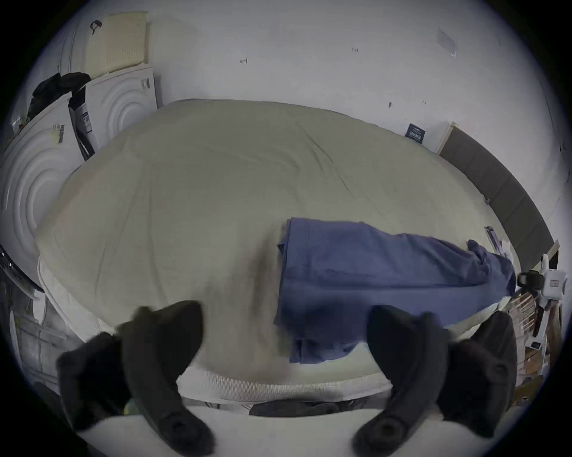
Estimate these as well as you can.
Depth ordering question: pixel x=343, y=114 in front of pixel x=258, y=121 relative to the camera?
Answer: No.
Estimate how far from the lens pixel x=239, y=341 is. Tell me briefly.
Answer: Maybe 13.8 centimeters.
Depth ordering question: pixel x=220, y=211 in front of pixel x=241, y=304 relative to the camera?
Answer: No.
am i right that pixel x=206, y=106 is further from camera than pixel x=192, y=134
Answer: Yes.
How far apart, point to point, are pixel x=241, y=304 and pixel x=220, y=211? Tell me briefly.
Answer: I'd say 13.2 centimeters.
